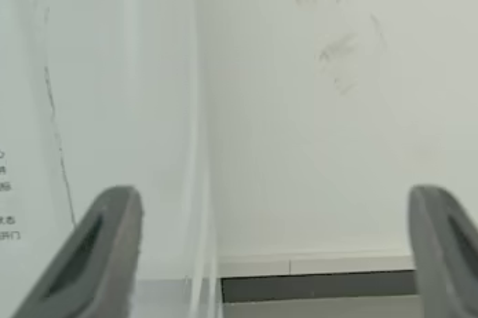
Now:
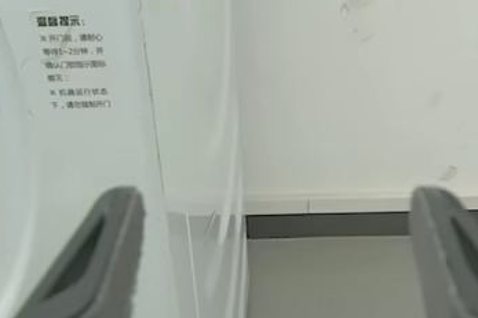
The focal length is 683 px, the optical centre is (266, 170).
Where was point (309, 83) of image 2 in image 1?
[288, 136]
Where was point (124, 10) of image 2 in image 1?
[31, 119]
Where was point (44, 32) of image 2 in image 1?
out of view
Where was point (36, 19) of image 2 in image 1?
out of view
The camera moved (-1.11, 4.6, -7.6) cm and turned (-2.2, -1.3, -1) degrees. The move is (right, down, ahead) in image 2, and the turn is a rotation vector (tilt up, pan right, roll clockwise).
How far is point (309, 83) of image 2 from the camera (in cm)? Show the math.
Same point in image 1: (288, 136)
Lens distortion: small
Corrected for the turn = (288, 136) rotated by (2.2, 1.3, 1) degrees = (304, 110)
Disparity in y = 110 - 83 = 27 px
Pixels from centre = 110 - 170 = -60 px
Depth = (focal length × move down - pixels from centre × move ahead) / disparity = (683 × 4.6 - (-60) × (-7.6)) / 27 = (3141.8 - 456) / 27 = 2685.8 / 27 = 99.5 cm
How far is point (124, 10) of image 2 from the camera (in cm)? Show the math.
Same point in image 1: (31, 119)
Lens distortion: small
Corrected for the turn = (31, 119) rotated by (2.2, 1.3, 1) degrees = (49, 89)
Disparity in y = 89 - 10 = 79 px
Pixels from centre = 89 - 170 = -81 px
Depth = (focal length × move down - pixels from centre × move ahead) / disparity = (683 × 4.6 - (-81) × (-7.6)) / 79 = (3141.8 - 615.6) / 79 = 2526.2 / 79 = 32.0 cm
